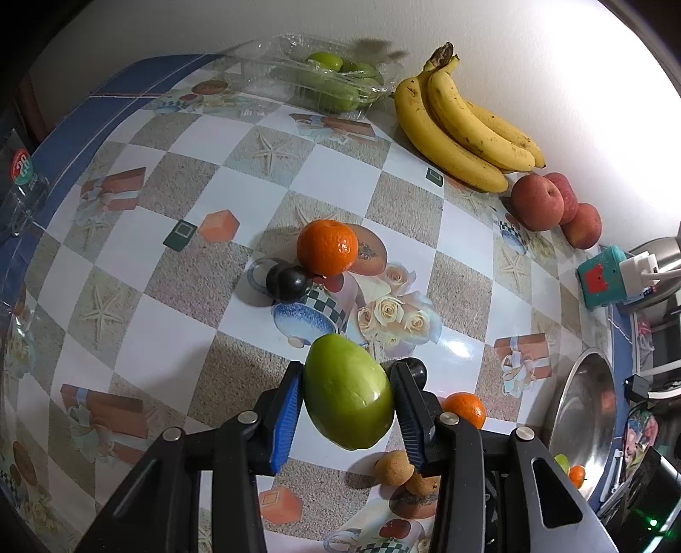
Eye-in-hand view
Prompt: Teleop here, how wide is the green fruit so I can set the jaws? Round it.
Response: 4 cm

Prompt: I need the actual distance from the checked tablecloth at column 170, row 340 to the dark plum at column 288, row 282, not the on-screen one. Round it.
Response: 9 cm

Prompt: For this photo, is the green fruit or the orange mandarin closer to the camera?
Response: the green fruit

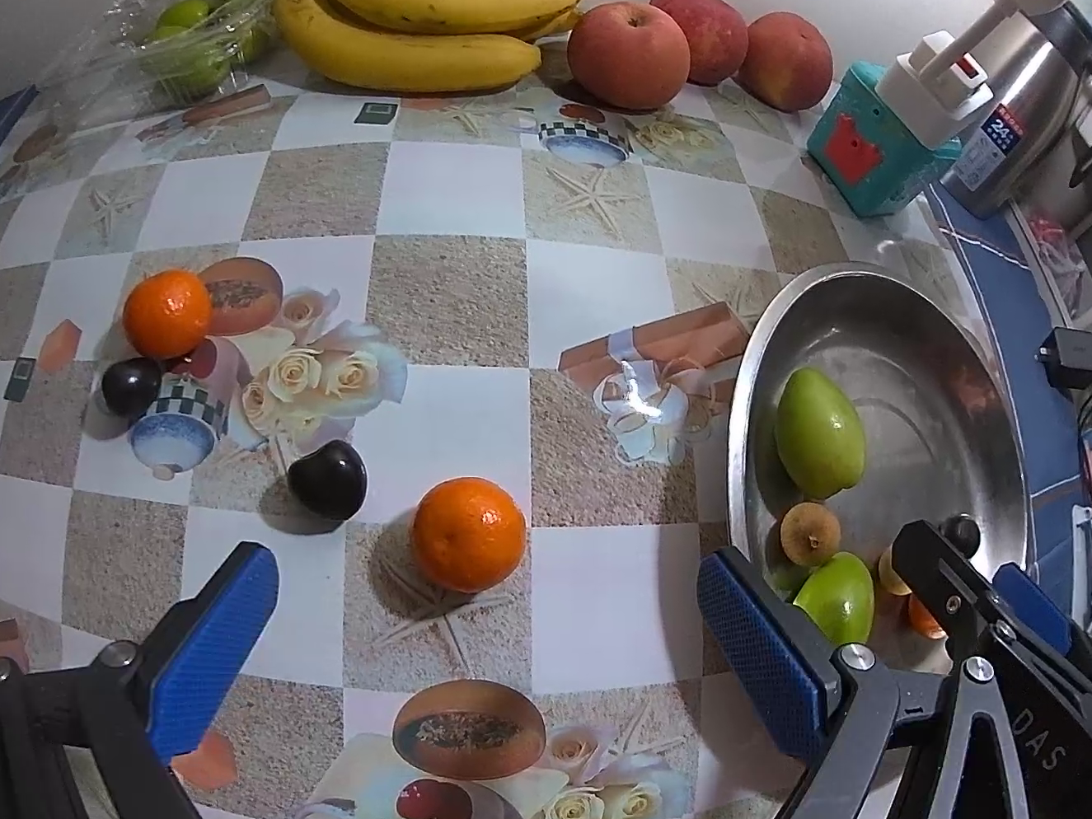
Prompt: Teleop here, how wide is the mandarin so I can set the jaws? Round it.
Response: 4 cm

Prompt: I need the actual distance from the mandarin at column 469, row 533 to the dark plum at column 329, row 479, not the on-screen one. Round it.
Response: 5 cm

